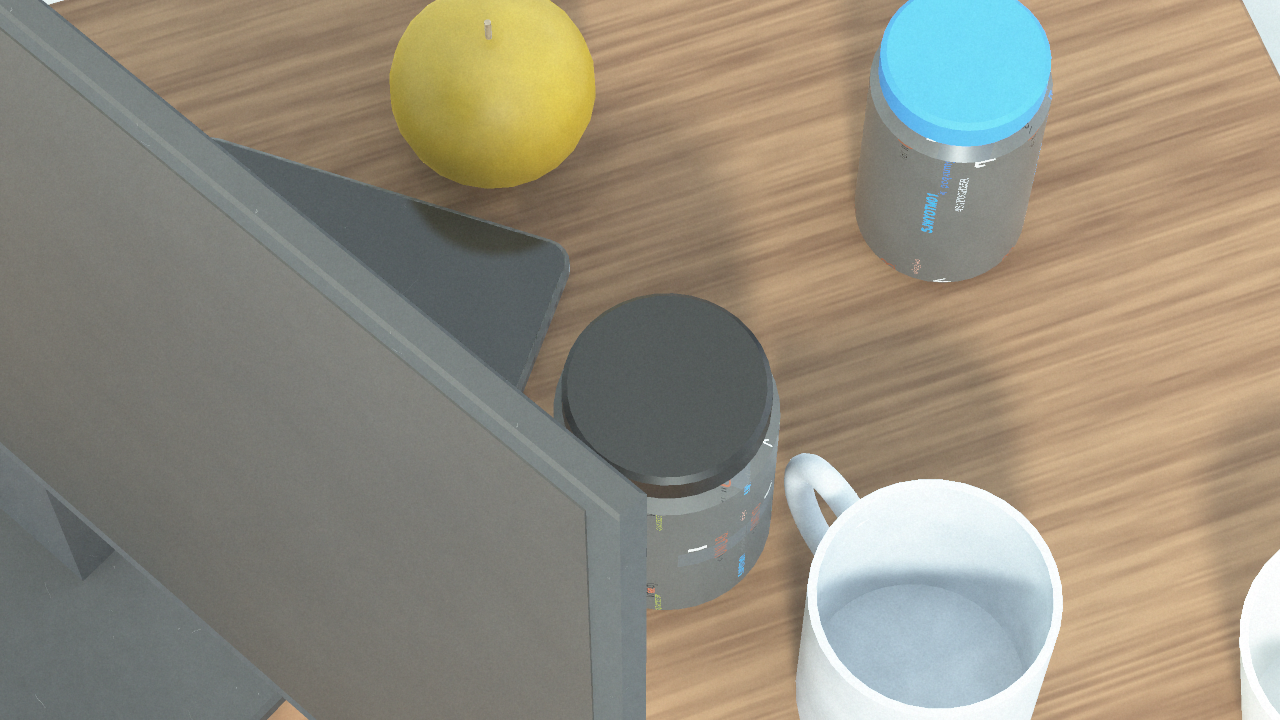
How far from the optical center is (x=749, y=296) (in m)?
1.232

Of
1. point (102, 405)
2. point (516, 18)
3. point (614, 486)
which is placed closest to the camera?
point (614, 486)

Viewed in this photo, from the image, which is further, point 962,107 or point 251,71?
point 251,71

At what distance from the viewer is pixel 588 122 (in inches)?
48.33

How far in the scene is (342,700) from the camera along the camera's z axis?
0.950m

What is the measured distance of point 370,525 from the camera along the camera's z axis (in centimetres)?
78.1

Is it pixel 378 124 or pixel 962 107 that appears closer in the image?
pixel 962 107

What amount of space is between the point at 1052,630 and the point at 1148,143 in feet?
0.844

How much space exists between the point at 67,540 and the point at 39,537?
1.43 inches

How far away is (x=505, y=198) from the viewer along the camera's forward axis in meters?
1.249

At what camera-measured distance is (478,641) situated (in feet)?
2.583

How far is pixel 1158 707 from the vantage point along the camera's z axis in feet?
3.813

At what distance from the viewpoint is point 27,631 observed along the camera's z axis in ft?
3.818

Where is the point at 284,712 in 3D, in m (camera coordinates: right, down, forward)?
(-0.125, 0.124, 1.161)

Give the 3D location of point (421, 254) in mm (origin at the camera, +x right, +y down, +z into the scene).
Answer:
(-81, -39, 1230)

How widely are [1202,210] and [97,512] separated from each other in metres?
0.460

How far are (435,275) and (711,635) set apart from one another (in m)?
0.173
